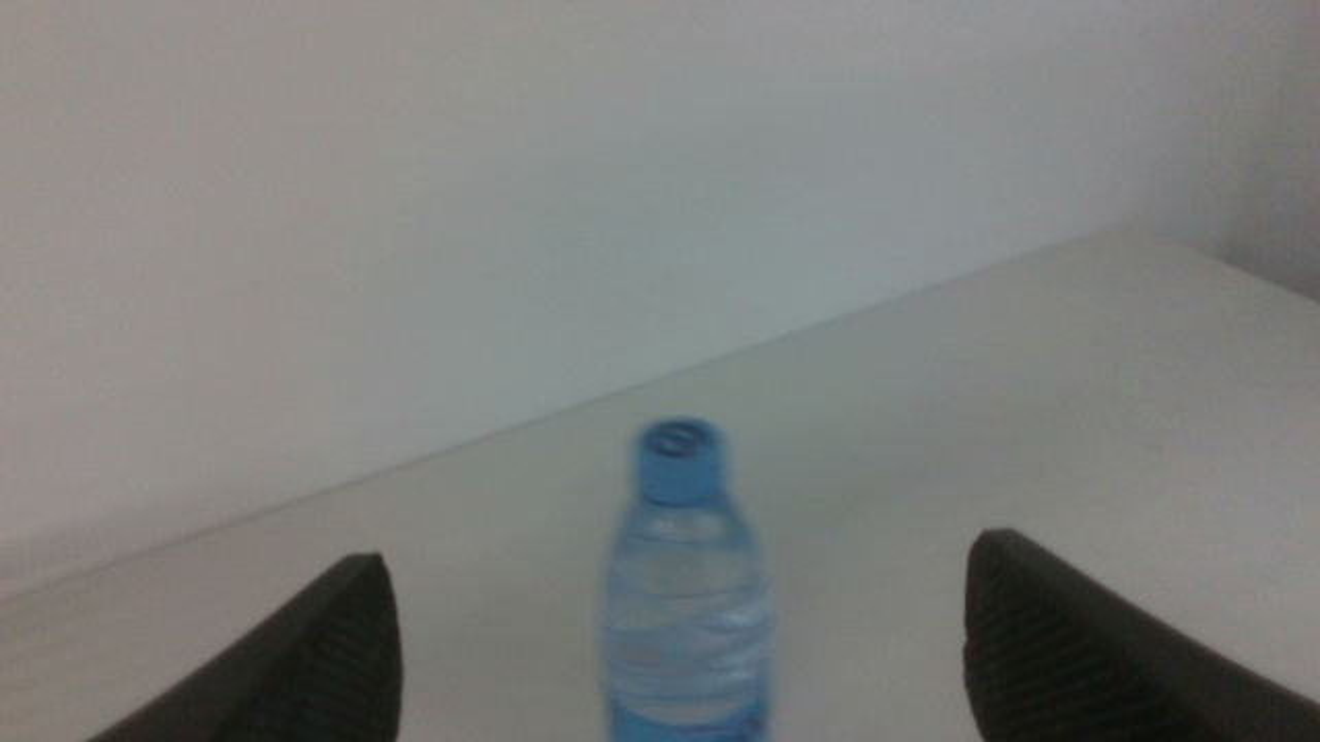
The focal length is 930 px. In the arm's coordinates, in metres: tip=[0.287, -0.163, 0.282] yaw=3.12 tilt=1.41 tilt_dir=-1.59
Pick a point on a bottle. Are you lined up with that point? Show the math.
Bottle: pixel (685, 609)
Going straight down, the gripper lands: below the image
Gap right in the image ≈ 0.001 m
Gap up in the image ≈ 0.151 m
Image right, in the arm's axes = (cos(yaw), sin(yaw)) = (cos(3.12), sin(3.12)) = (-1.000, 0.022)
Image up, in the arm's axes = (-sin(yaw), cos(yaw)) = (-0.022, -1.000)
Move = gap right × image right + gap up × image up = 0.001 × (-1.000, 0.022) + 0.151 × (-0.022, -1.000) = (-0.004, -0.151) m
New position = tip + move = (0.287, -0.163) + (-0.004, -0.151) = (0.283, -0.314) m
Distance to move = √((-0.004)² + (-0.151)²) = 0.151 m
Lined up (within 0.02 m)? 0.151 ≥ 0.02, so no
